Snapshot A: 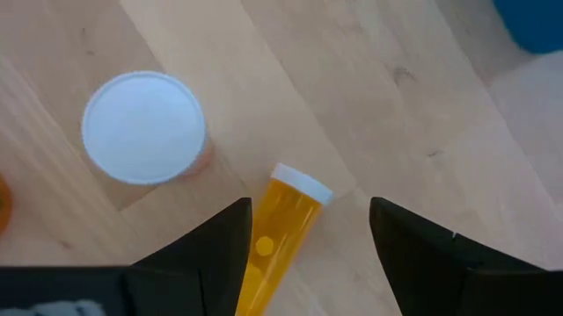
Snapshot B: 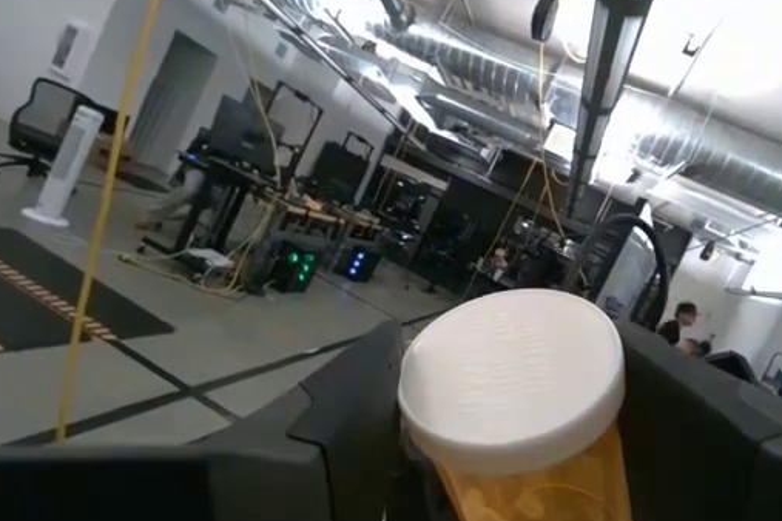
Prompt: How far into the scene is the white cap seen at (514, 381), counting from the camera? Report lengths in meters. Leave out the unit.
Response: 0.088

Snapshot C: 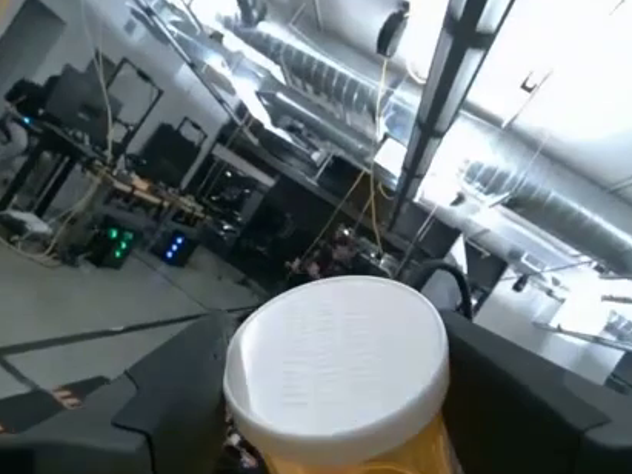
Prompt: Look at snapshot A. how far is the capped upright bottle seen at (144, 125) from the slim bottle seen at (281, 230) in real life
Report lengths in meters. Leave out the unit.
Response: 0.071

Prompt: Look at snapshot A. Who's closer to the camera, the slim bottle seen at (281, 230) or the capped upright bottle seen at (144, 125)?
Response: capped upright bottle

